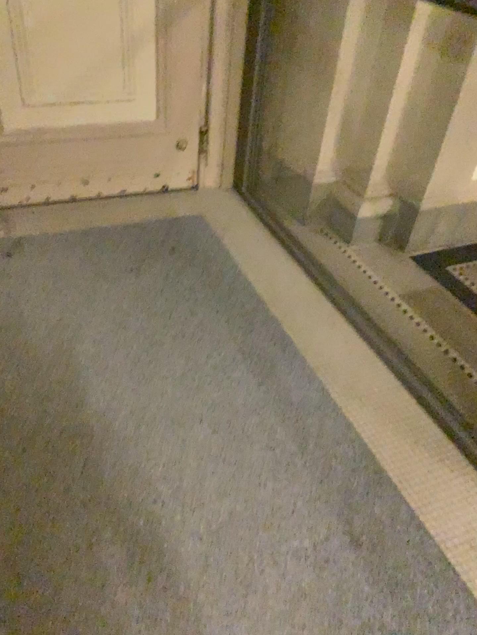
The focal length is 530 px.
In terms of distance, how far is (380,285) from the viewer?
230 centimetres

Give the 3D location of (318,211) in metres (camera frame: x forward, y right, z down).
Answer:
(2.62, 0.40, -0.50)

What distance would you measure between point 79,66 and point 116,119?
0.27 meters

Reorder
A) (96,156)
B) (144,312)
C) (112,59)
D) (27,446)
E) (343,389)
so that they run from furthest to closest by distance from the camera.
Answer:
(96,156) → (112,59) → (144,312) → (343,389) → (27,446)

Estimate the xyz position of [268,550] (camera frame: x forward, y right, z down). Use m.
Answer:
(1.35, 0.08, 0.61)

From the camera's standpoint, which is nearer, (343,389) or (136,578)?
(136,578)

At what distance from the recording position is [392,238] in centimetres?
264

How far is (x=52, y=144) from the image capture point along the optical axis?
245cm

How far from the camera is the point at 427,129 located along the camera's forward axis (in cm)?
230

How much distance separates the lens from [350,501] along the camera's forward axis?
1476 mm

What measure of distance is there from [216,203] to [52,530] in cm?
186

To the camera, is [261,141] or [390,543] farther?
[261,141]

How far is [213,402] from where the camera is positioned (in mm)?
1722

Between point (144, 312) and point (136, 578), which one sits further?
point (144, 312)

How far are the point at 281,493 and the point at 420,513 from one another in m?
0.39

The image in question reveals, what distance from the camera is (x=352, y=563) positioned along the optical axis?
1336 mm

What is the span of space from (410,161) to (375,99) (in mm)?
323

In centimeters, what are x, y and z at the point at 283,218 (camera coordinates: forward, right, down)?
(275, 24, -48)

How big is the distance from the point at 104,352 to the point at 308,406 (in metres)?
0.73

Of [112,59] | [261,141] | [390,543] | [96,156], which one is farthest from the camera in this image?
[261,141]

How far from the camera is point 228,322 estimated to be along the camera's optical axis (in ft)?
6.70

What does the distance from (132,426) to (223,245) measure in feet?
3.63

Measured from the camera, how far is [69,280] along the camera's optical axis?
2.17 metres
